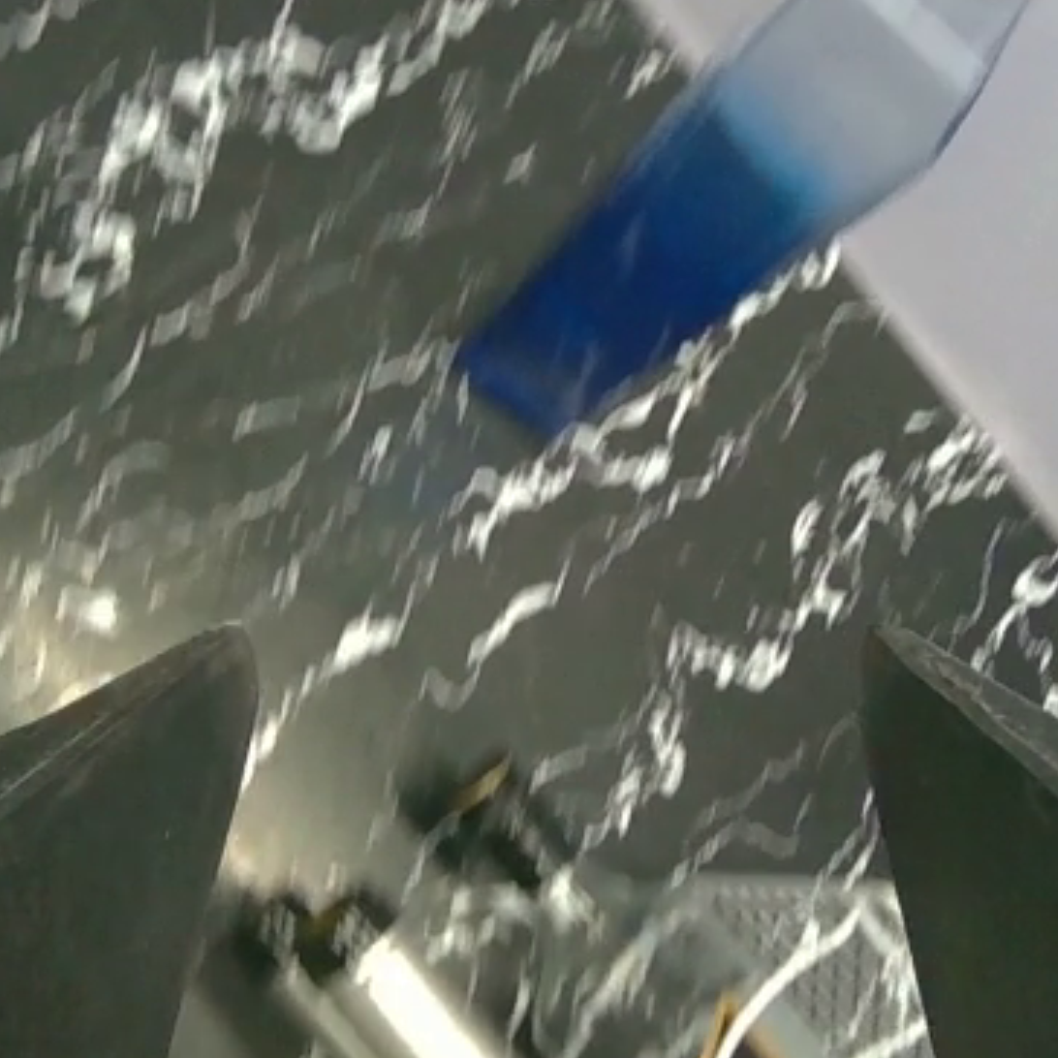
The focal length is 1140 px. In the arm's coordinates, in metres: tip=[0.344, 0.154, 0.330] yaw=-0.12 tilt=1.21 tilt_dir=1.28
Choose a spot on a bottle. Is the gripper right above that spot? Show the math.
Bottle: at (864, 71)
Spot straight below the gripper: (204, 789)
Gap right in the image ≈ 0.110 m
Gap up in the image ≈ 0.167 m
Image right, in the arm's axes = (cos(yaw), sin(yaw)) = (cos(-0.12), sin(-0.12)) = (0.993, -0.120)
Image up, in the arm's axes = (-sin(yaw), cos(yaw)) = (0.120, 0.993)
Move = gap right × image right + gap up × image up = 0.110 × (0.993, -0.120) + 0.167 × (0.120, 0.993) = (0.129, 0.153) m
Goal = tip + move = (0.344, 0.154) + (0.129, 0.153) = (0.473, 0.307) m
Distance to move = √(0.129² + 0.153²) = 0.200 m
Lined up (within 0.02 m)? 0.200 ≥ 0.02, so no
